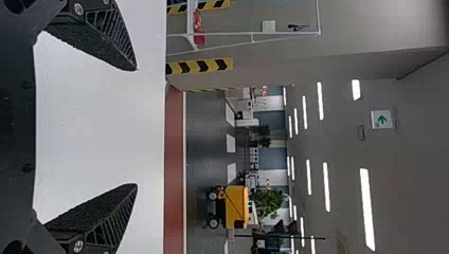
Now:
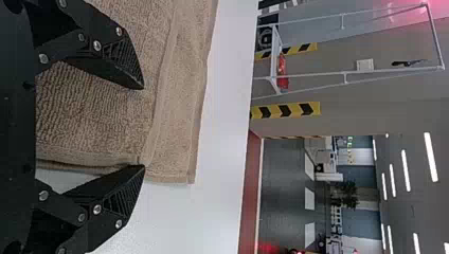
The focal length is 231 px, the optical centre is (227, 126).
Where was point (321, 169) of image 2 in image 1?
[240, 117]
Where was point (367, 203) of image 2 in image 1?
[278, 142]
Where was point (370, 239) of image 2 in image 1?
[279, 170]
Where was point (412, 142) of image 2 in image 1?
[309, 89]
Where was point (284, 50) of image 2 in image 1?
[200, 5]
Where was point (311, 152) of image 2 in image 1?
[232, 102]
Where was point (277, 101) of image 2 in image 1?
[195, 56]
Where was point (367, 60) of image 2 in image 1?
[271, 22]
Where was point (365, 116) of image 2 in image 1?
[269, 71]
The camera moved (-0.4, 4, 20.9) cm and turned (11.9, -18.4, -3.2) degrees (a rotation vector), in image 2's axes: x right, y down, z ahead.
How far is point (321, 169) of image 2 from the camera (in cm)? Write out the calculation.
In image 1: (240, 117)
Lens distortion: small
Corrected for the turn = (240, 117) rotated by (-11.9, 18.4, 3.2) degrees = (319, 170)
Shift in x = 319 - 321 = -2 px, too small to triangulate
Depth: about 860.1 cm
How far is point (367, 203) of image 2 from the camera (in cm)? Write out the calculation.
In image 1: (278, 142)
Lens distortion: small
Corrected for the turn = (278, 142) rotated by (-11.9, 18.4, 3.2) degrees = (367, 204)
Shift in y = 204 - 203 = 1 px, too small to triangulate
Depth: about 1207.2 cm
